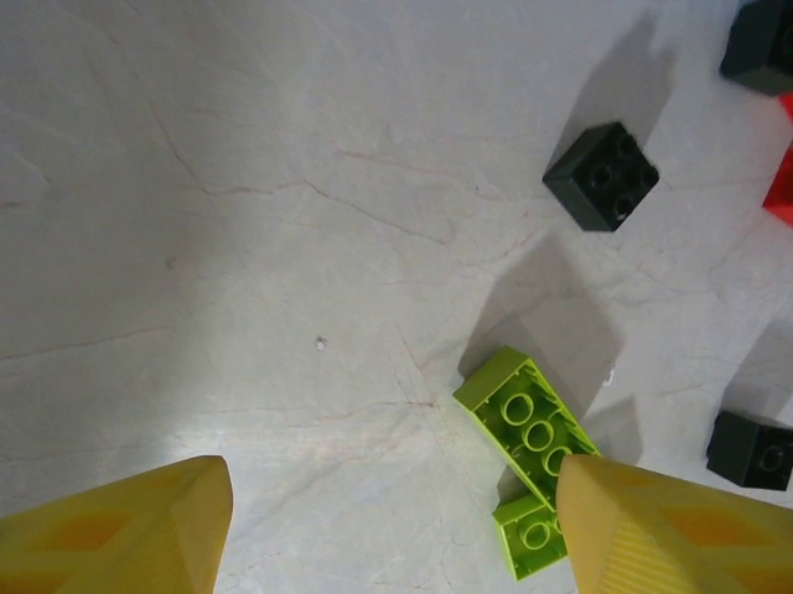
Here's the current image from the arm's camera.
Input: If the robot grabbed the red lego seen at (777, 203) when it meant to grab the lime-green brick seen at (533, 543), did it err to the left or right?
Output: right
Input: From the camera's view, is the claim 'the lime-green brick seen at (533, 543) is not right of the red lego seen at (777, 203)' mistaken?
Output: no
Input: With x increasing rightward, is the step dx from the image centre to the black cube seen at (604, 176) positive?
Output: yes
Input: Pulling the black cube seen at (604, 176) toward the side edge of the photo it's farthest from: left or right?
Output: left
